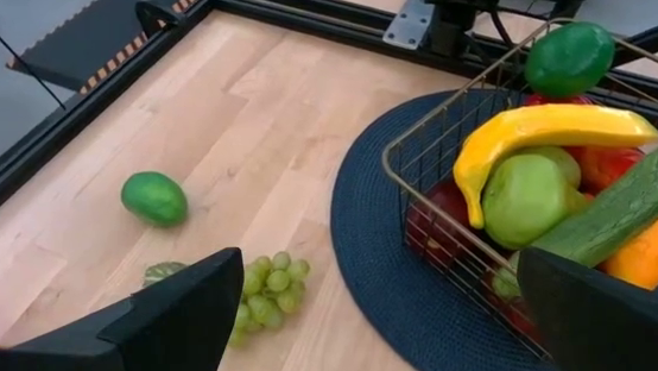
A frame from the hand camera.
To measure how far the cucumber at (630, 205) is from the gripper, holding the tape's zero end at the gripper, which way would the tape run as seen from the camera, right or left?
right
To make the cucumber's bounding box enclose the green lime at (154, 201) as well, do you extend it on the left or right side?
left
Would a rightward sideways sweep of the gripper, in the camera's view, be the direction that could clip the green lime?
no
